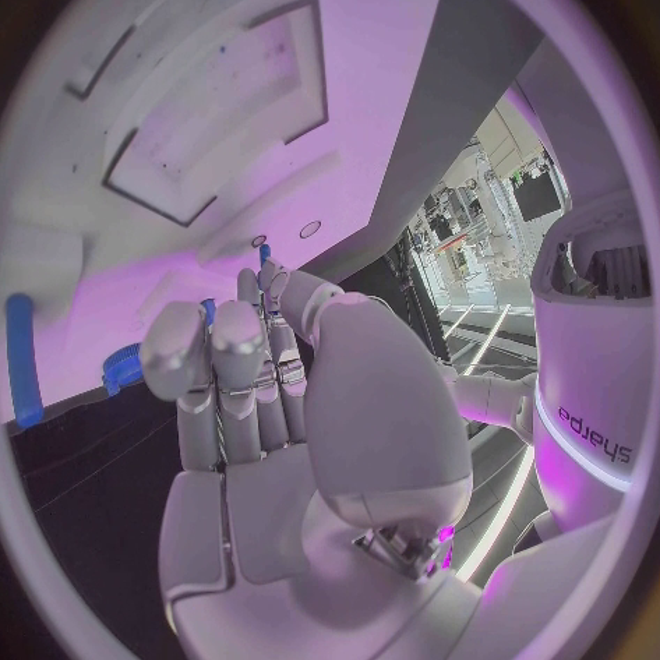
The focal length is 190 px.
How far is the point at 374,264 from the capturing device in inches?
27.27

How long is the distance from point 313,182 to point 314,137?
0.105 feet

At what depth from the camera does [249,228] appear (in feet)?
0.365

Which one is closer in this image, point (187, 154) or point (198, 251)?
point (187, 154)

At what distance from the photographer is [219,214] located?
0.280 feet

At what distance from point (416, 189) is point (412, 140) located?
0.403ft

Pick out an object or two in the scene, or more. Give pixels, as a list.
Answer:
- board (204, 137)
- blue cylinder (23, 362)

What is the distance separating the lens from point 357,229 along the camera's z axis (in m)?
0.251

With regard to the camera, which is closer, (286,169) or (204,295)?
(286,169)

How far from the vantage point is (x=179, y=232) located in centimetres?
7.7

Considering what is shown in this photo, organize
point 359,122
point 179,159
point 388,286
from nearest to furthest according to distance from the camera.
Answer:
point 179,159 < point 359,122 < point 388,286

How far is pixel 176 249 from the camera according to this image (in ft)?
0.278

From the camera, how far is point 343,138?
0.088 meters

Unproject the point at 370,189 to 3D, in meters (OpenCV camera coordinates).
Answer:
(0.041, -0.111, 0.163)

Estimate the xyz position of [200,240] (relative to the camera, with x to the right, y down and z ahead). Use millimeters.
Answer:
(-79, -44, 93)

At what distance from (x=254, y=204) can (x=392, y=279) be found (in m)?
0.673

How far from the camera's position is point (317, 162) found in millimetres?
96

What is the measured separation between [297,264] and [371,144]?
154 millimetres
